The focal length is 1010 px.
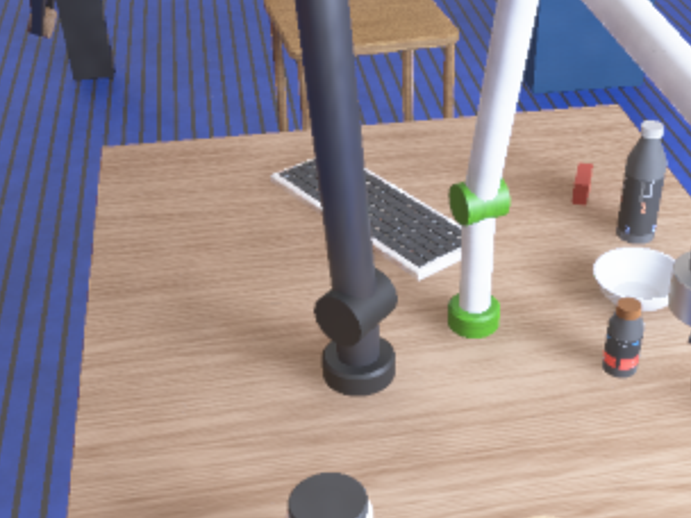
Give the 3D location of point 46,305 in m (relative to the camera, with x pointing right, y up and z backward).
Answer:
(-0.701, -0.113, -2.472)

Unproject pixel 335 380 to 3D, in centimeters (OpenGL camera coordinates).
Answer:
(-1.2, -14.5, -121.2)

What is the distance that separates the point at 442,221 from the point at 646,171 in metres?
0.305

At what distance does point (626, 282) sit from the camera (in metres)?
1.380

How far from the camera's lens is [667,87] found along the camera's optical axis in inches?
31.72

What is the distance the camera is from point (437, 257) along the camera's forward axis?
142.8 cm

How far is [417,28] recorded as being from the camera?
8.578 feet

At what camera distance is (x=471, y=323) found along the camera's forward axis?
128.2cm

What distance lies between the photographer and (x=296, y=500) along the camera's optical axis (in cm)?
91.1

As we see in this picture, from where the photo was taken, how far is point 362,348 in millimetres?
1196

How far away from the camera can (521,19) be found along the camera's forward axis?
1017 mm

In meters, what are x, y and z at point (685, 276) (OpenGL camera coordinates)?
(0.284, -0.014, -0.826)

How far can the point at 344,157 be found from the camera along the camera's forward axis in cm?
106.3

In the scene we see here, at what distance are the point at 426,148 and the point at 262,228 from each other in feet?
1.148
